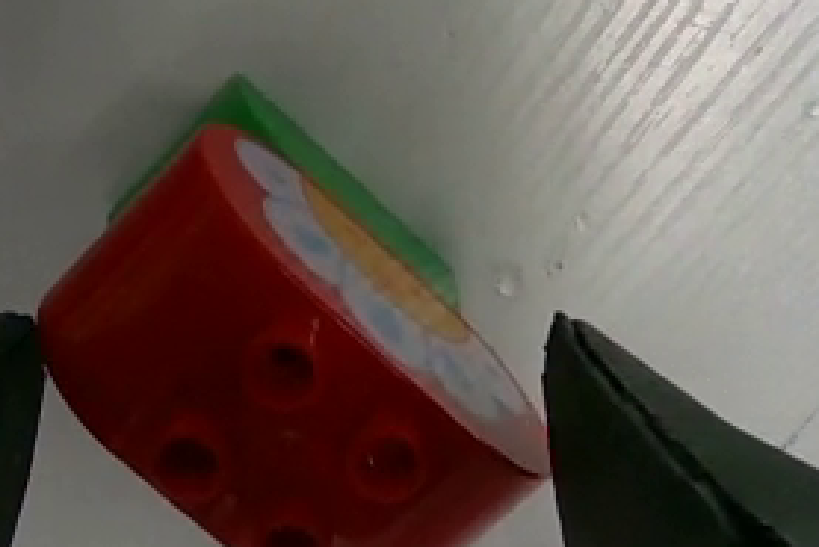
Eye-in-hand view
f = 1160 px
Measuring x from the photo's centre, increasing to the right, is the red brick located at column 279, row 456's horizontal error negative or positive?
Answer: Negative.
If an object sitting exactly at the photo's centre swapped places with the red brick located at column 279, row 456, which way would the red brick located at column 279, row 456 move, right or left?
Answer: Right.
